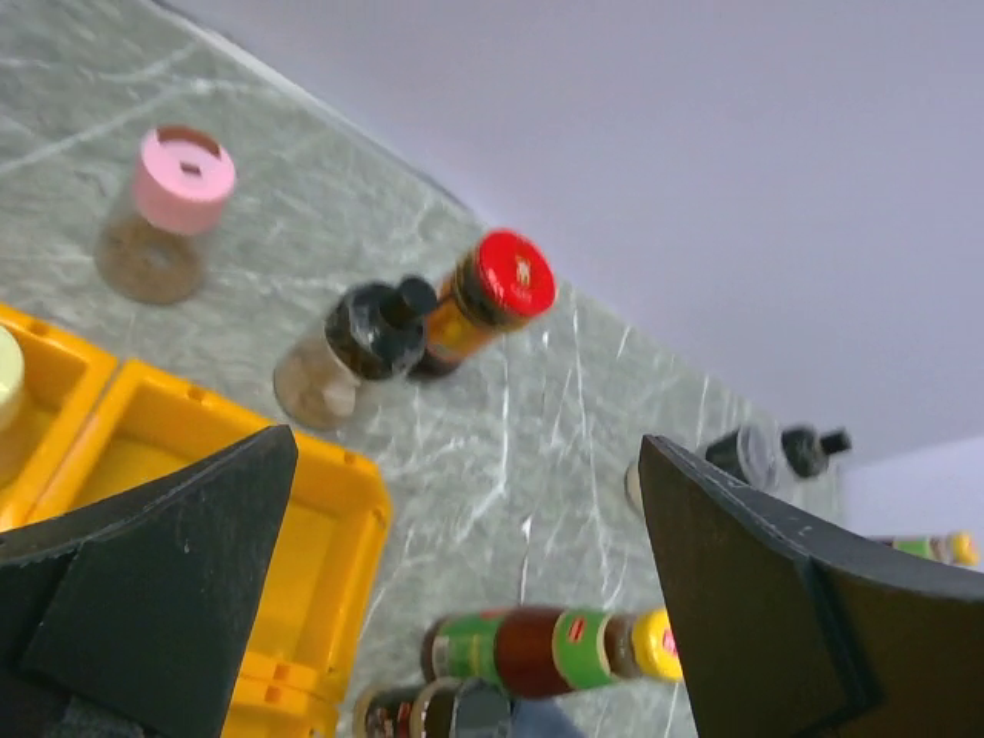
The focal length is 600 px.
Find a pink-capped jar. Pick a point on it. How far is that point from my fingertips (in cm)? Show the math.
Where the fingertips would meet: pixel (465, 444), depth ≈ 14.9 cm
Pink-capped jar: pixel (182, 208), depth ≈ 31.4 cm
Forward = object depth - fingertip depth = 31.4 - 14.9 = 16.5 cm
Right of the fingertips ≈ -15.6 cm
Down from the fingertips ≈ -10.4 cm
Straight-line distance = sqrt(forward^2 + right^2 + down^2) = sqrt(16.5^2 + (-15.6)^2 + (-10.4)^2) = 25.0 cm
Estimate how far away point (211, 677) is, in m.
0.108
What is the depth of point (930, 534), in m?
0.817
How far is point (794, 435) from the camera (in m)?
0.646
